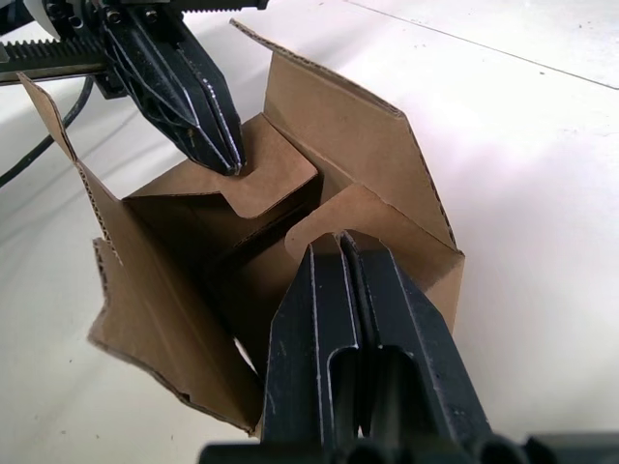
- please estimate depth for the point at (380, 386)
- It's 2.5 inches away.
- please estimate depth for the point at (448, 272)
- It's 3.9 inches away.
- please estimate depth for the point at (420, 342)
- It's 2.4 inches away.
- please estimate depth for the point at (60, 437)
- It's 5.8 inches away.
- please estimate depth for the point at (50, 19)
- It's 5.8 inches away.
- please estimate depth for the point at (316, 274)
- It's 2.9 inches away.
